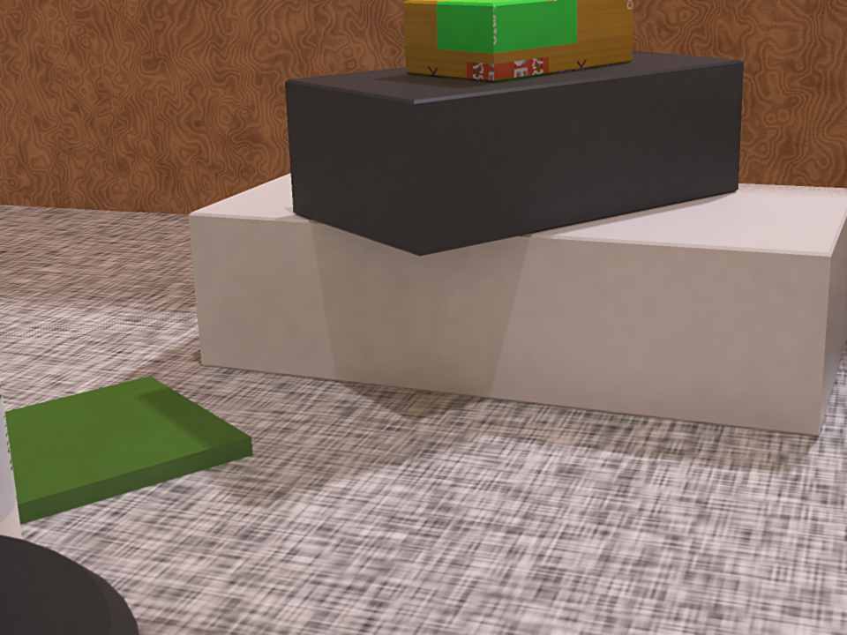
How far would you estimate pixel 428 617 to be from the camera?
262mm

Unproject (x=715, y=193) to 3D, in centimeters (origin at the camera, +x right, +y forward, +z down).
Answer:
(9.2, 39.8, -3.9)

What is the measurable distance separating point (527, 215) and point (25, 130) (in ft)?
1.282

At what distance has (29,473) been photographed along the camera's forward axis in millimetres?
325

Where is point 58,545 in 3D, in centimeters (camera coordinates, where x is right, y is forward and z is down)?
(-8.6, 29.8, 5.4)

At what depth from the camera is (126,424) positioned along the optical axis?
355 mm

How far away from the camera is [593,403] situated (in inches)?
14.44

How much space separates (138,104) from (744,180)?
29.8 cm

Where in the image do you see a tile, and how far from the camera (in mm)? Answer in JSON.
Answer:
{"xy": [112, 444], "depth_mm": 341}

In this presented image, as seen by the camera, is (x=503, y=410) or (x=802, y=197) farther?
(x=802, y=197)

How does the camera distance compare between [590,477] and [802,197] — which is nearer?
[590,477]

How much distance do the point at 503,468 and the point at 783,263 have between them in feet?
0.301

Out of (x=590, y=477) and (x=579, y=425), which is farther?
(x=579, y=425)

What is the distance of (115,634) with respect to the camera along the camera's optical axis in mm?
194

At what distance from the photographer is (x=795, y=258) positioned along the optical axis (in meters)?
0.333

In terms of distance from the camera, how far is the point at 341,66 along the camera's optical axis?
0.588 meters

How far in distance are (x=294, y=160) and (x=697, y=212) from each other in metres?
0.123

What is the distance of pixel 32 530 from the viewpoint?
1.003ft
